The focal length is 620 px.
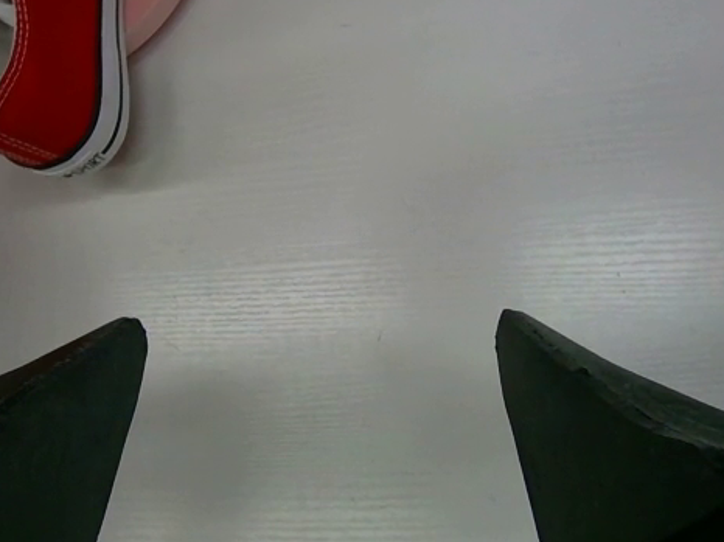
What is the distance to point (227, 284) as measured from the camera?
320mm

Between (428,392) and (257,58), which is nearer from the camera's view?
(428,392)

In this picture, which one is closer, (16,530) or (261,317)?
(16,530)

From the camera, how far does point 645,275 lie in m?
0.281

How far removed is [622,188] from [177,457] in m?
0.256

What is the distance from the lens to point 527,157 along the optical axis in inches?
11.67

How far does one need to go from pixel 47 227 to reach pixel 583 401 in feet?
1.085

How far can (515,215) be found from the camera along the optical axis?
0.968ft

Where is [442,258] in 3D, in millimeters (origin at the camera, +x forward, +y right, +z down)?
(300, 39, -6)

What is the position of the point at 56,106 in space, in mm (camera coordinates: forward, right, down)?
(266, -137, -74)

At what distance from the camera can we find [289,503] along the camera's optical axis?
304 millimetres

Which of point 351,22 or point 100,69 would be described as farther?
point 351,22

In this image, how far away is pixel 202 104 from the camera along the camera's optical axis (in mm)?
333

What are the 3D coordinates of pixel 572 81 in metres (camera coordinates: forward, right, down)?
(0.295, 0.101, -0.091)

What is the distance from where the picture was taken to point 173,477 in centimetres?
31.7

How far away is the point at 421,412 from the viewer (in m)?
0.295

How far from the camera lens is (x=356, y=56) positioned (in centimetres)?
31.8

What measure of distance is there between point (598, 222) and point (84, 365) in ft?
0.790

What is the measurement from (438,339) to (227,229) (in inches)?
4.88

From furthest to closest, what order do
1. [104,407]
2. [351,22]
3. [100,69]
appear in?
[351,22], [100,69], [104,407]

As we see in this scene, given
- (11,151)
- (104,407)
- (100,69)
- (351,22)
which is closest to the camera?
(104,407)
